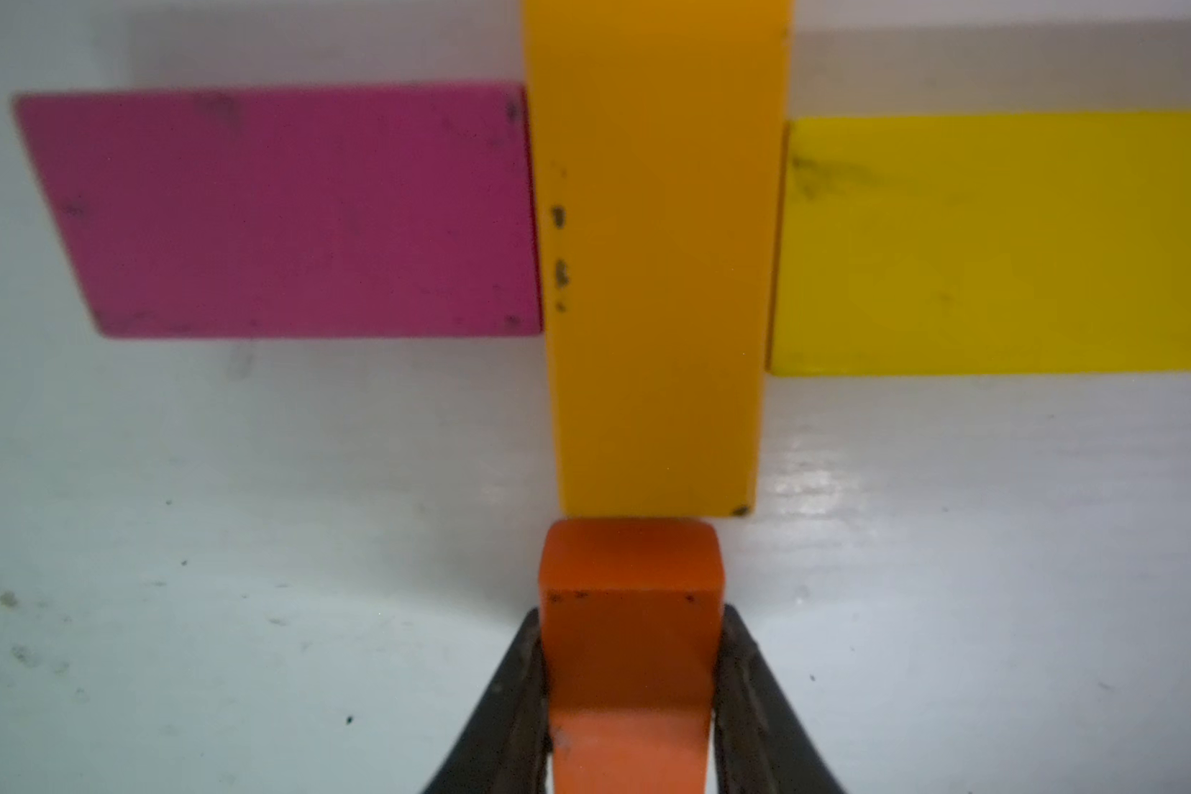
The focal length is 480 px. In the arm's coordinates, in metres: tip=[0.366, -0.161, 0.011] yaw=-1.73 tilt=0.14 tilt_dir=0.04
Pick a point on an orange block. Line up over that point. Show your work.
Orange block: at (628, 679)
Spot straight below the gripper: (635, 630)
Offset right in the picture ≈ -0.001 m
Offset up in the picture ≈ 0.005 m (measured parallel to the ground, though from here the point appears below the landing spot)
Picture right, in the arm's axes = (cos(yaw), sin(yaw)) = (cos(-1.73), sin(-1.73)) = (-0.159, -0.987)
Picture up, in the arm's axes = (-sin(yaw), cos(yaw)) = (0.987, -0.159)
Move = offset right × picture right + offset up × picture up = -0.001 × (-0.159, -0.987) + 0.005 × (0.987, -0.159) = (0.005, 0.000) m
New position = tip + move = (0.366, -0.161) + (0.005, 0.000) = (0.371, -0.161) m
Length of the move = √(0.005² + 0.000²) = 0.005 m
Lined up already (within 0.02 m)? 0.005 < 0.02, so yes
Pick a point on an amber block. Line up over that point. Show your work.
Amber block: at (654, 231)
Spot straight below the gripper: (635, 630)
Offset right in the picture ≈ 0.002 m
Offset up in the picture ≈ 0.073 m
Picture right, in the arm's axes = (cos(yaw), sin(yaw)) = (cos(-1.73), sin(-1.73)) = (-0.159, -0.987)
Picture up, in the arm's axes = (-sin(yaw), cos(yaw)) = (0.987, -0.159)
Move = offset right × picture right + offset up × picture up = 0.002 × (-0.159, -0.987) + 0.073 × (0.987, -0.159) = (0.072, -0.014) m
New position = tip + move = (0.366, -0.161) + (0.072, -0.014) = (0.438, -0.175) m
Length of the move = √(0.072² + (-0.014)²) = 0.073 m
Lined up already (within 0.02 m)? 0.073 ≥ 0.02, so no
